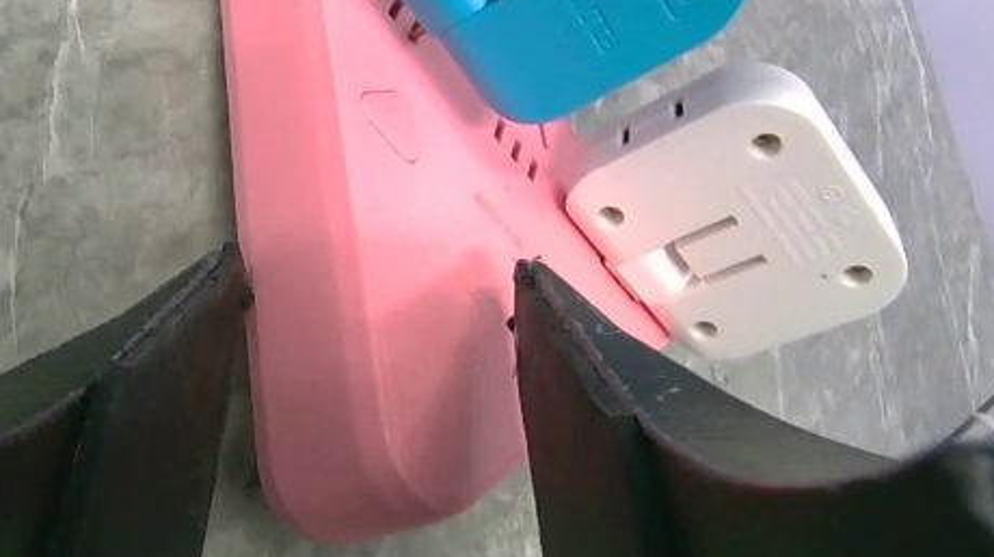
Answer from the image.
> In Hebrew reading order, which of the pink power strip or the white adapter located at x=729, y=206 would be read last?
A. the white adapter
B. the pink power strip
B
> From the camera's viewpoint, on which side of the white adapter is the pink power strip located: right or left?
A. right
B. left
B
